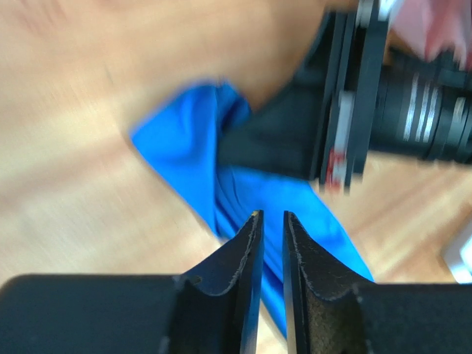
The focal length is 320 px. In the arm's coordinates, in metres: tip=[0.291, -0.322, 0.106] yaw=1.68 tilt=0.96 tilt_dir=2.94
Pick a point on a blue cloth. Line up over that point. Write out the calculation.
Blue cloth: pixel (225, 192)
Spot straight below the gripper: (223, 207)
Gap right in the picture: about 0.001 m
Gap up in the picture: about 0.010 m
Picture right, in the arm's axes = (cos(yaw), sin(yaw)) = (cos(1.68), sin(1.68)) = (-0.109, 0.994)
Picture up, in the arm's axes = (-sin(yaw), cos(yaw)) = (-0.994, -0.109)
Move = gap right * picture right + gap up * picture up = 0.001 * (-0.109, 0.994) + 0.010 * (-0.994, -0.109) = (-0.010, 0.000) m
Goal = tip + move = (0.291, -0.322) + (-0.010, 0.000) = (0.281, -0.322) m
Length of the move = sqrt((-0.010)^2 + 0.000^2) = 0.010 m
Lined up before moving (within 0.02 m)? 0.010 < 0.02, so yes
